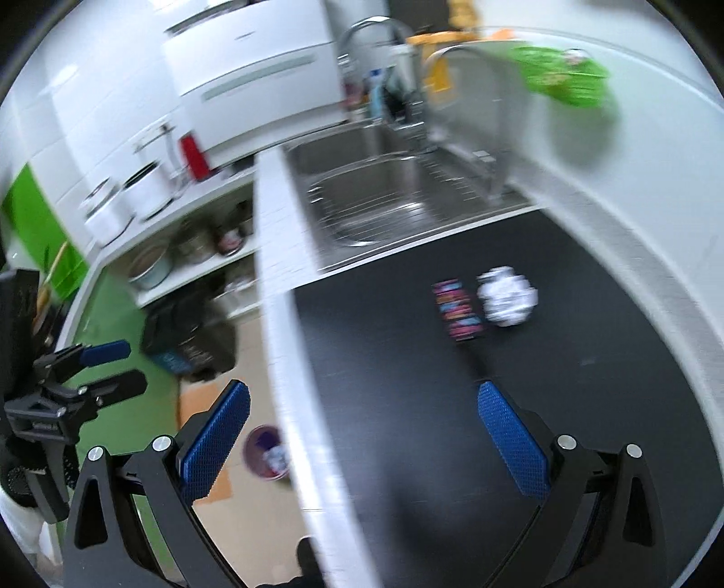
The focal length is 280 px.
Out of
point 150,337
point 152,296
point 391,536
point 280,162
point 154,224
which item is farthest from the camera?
point 152,296

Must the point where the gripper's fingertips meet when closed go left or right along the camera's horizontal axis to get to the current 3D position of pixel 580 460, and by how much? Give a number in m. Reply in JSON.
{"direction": "right", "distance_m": 0.062}

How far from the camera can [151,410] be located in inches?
37.33

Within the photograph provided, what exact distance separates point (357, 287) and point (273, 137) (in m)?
0.844

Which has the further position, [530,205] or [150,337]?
[150,337]

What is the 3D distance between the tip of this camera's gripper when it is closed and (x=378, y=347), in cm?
16.7

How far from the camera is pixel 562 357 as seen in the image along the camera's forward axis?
0.244 meters

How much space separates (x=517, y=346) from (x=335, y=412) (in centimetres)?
20.3

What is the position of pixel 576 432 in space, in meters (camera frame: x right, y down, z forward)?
(0.207, 0.123, 0.193)

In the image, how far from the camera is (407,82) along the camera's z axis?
1.709 ft

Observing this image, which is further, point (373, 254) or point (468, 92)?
point (468, 92)

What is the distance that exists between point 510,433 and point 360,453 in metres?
0.181

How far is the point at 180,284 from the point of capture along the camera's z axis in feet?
3.778

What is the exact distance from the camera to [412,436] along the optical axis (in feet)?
0.757

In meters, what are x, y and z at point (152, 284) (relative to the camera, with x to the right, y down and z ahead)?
(-1.109, -0.118, 1.132)

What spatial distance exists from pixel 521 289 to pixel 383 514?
0.252 meters

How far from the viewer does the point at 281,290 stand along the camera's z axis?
0.378 meters

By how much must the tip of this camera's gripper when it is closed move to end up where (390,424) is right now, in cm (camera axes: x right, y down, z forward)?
(2.2, 7.3, 11.3)

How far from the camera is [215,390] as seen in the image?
1.239 m

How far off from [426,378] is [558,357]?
0.497 feet

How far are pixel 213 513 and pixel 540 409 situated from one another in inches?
52.02

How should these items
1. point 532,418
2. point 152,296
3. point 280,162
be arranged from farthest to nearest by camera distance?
point 152,296, point 280,162, point 532,418

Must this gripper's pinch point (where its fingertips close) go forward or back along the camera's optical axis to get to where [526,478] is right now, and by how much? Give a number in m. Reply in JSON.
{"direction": "back", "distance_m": 0.064}

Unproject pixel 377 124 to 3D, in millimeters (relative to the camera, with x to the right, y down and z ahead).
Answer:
(44, -663, 850)

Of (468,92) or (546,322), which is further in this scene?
(468,92)

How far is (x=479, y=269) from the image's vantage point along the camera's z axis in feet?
1.114

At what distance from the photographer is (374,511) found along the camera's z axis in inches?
7.56
